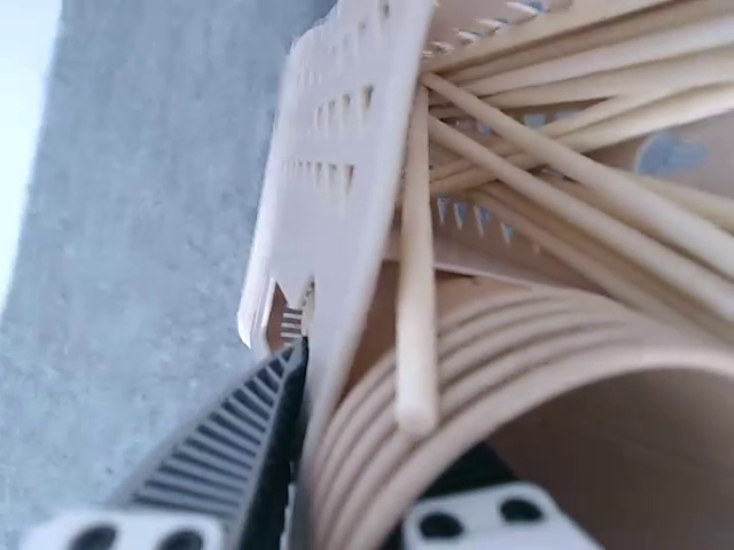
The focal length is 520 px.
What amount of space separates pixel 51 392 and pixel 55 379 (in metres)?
0.013

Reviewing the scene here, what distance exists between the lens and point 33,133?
0.370 metres

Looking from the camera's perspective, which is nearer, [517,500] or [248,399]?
[517,500]

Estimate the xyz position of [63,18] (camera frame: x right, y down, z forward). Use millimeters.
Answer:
(-205, -176, 354)

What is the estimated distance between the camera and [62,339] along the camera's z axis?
40.3 centimetres

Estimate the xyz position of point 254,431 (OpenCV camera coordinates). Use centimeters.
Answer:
(-2.0, 2.9, 9.7)

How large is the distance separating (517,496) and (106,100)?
380mm

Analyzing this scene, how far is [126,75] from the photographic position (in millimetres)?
352

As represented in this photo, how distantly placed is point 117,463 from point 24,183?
8.94 inches

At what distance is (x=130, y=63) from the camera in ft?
1.146

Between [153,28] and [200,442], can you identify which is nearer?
[200,442]

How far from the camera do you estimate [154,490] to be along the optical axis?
8.2cm

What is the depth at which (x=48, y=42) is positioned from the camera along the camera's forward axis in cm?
35.1

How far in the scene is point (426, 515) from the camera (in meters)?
0.072

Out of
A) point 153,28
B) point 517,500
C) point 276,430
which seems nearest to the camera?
point 517,500

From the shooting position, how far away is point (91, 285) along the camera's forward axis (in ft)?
1.284

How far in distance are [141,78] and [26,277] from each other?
177mm

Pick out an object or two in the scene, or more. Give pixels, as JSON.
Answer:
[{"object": "tan basket", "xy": [345, 172]}]
